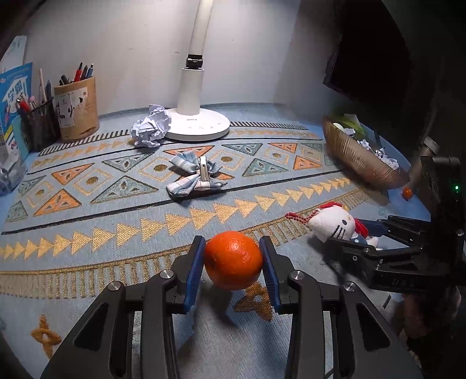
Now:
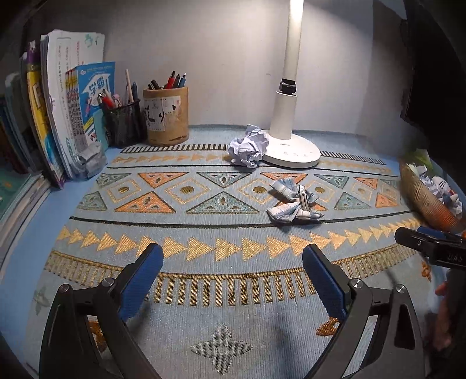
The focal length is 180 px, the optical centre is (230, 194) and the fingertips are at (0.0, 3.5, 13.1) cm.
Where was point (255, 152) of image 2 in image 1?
[156, 131]
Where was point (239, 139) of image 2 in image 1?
[142, 120]
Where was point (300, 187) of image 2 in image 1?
[201, 159]
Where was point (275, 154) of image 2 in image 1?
[179, 130]
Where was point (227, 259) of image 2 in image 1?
[128, 243]
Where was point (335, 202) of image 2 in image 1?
[244, 169]
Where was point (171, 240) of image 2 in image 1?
[79, 233]
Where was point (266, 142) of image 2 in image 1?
[167, 120]
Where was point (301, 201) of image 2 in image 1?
[200, 172]
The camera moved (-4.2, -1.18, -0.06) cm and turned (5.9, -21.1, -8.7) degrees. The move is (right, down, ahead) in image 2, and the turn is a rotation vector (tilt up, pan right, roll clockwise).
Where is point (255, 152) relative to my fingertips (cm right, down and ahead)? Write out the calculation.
Match in image 1: (156, 131)
Lens distortion: too large to triangulate
Depth by eye ≈ 27.0 cm
Right of the camera ≈ 3.9 cm
Down from the camera ≈ -6.5 cm
From the fingertips = (right, down, depth) - fingertips = (3.9, -6.5, 27.0) - (0.0, 3.5, 13.1) = (3.9, -10.0, 13.9) cm
Would closing now pinch that exact spot? no
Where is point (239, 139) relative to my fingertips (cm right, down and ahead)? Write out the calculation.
Match in image 1: (142, 120)
Lens distortion: too large to triangulate
Depth by eye ≈ 30.2 cm
Right of the camera ≈ 1.6 cm
Down from the camera ≈ -9.6 cm
From the fingertips = (right, down, depth) - fingertips = (1.6, -9.6, 30.2) - (0.0, 3.5, 13.1) = (1.6, -13.1, 17.1) cm
Would closing now pinch that exact spot? no
